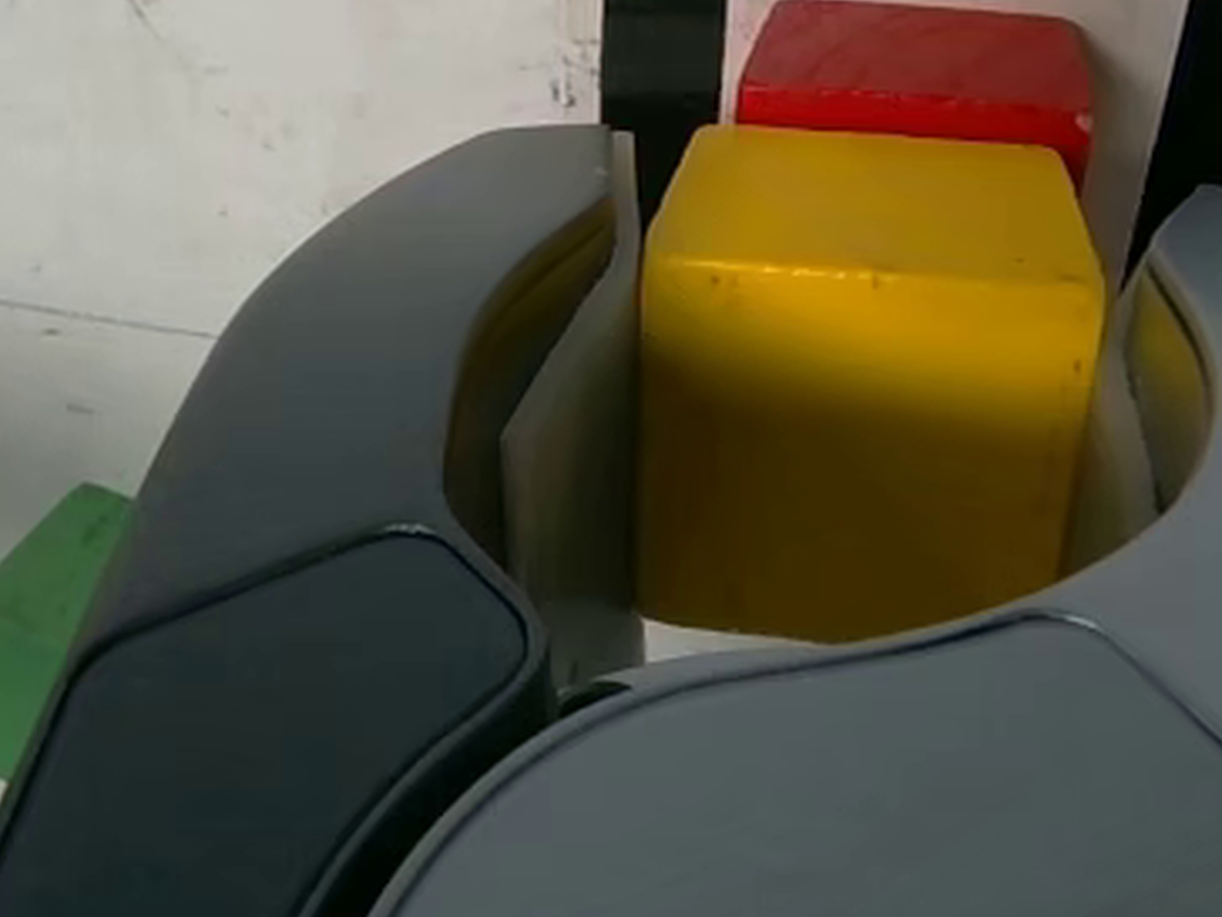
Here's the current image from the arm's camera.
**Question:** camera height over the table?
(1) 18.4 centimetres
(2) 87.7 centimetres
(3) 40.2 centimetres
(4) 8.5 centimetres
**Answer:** (1) 18.4 centimetres

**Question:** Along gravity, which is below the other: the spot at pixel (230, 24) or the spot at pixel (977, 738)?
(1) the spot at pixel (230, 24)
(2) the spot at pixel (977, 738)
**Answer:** (1) the spot at pixel (230, 24)

